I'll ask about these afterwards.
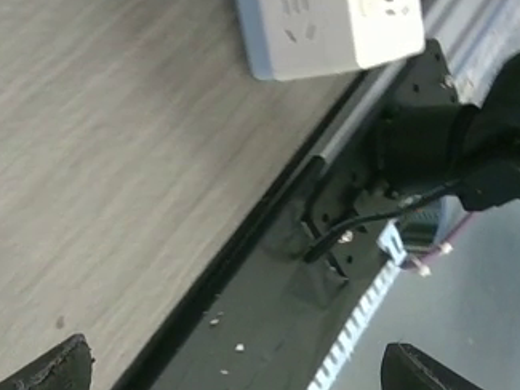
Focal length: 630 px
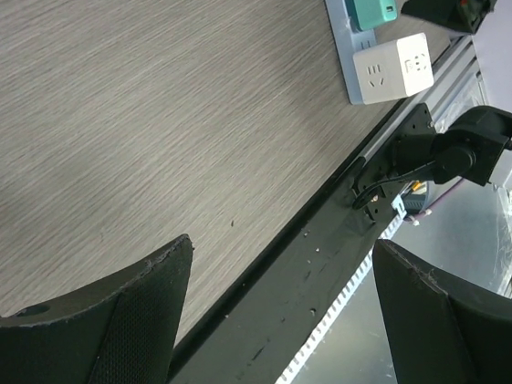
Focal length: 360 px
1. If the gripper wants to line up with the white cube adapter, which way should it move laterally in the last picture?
Right
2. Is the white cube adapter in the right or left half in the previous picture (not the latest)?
Right
